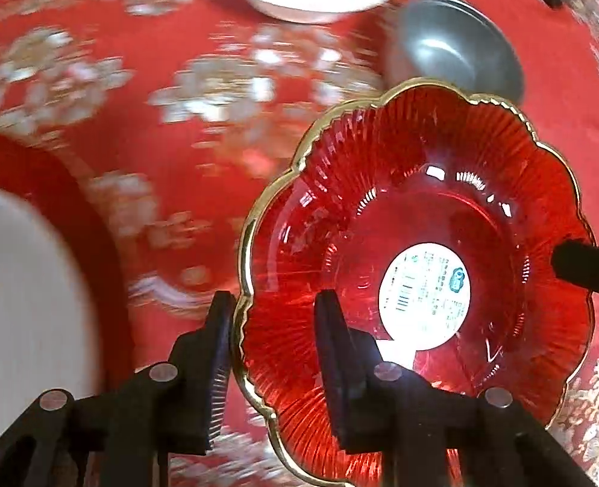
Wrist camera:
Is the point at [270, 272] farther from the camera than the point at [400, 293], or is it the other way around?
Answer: the point at [400, 293]
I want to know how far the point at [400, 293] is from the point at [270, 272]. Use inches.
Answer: 2.2 inches
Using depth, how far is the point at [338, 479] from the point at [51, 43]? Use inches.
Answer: 12.5 inches
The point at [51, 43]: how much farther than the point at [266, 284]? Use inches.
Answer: 3.5 inches
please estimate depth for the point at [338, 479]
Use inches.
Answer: 4.1 inches
